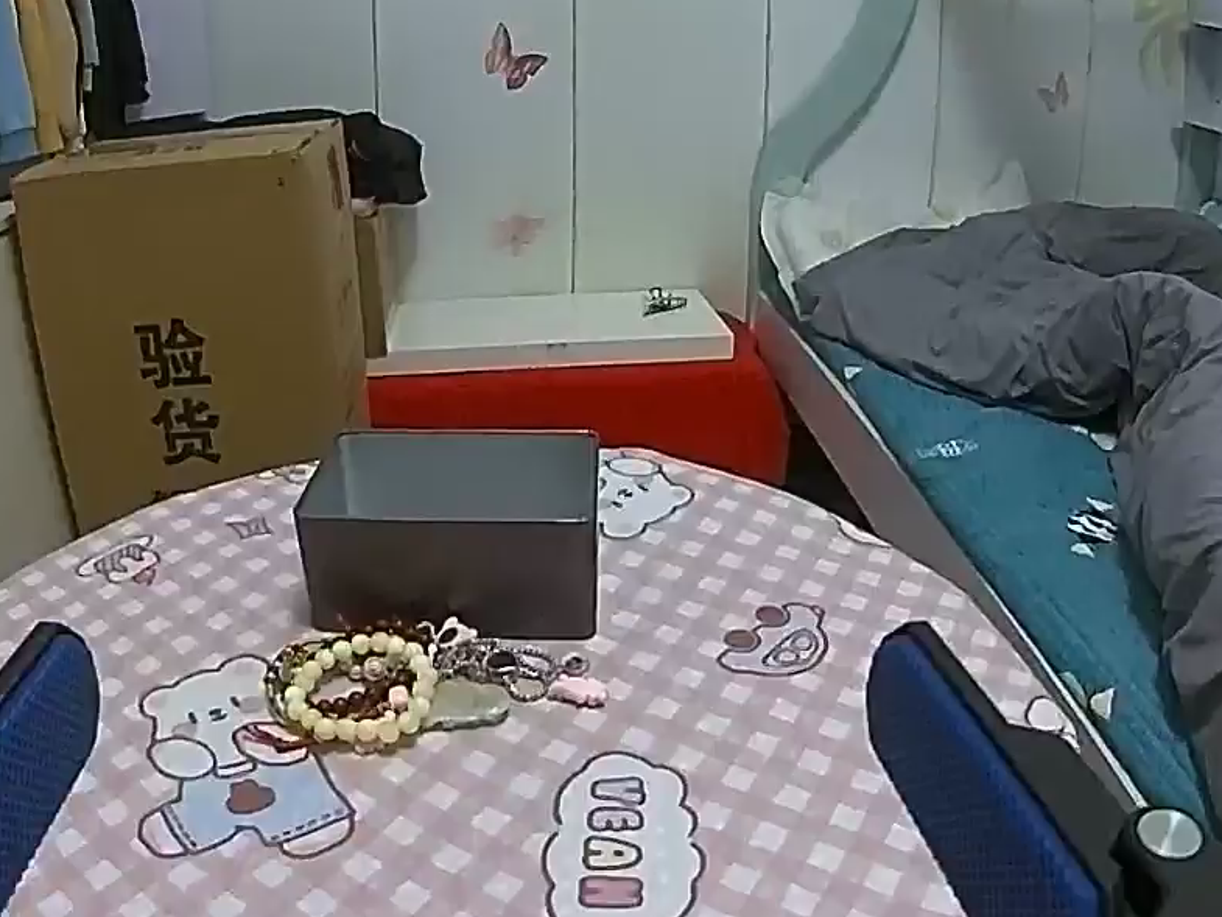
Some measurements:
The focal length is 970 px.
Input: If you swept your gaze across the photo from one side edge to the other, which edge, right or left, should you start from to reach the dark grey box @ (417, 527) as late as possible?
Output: right
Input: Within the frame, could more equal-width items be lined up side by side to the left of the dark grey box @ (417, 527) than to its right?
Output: no
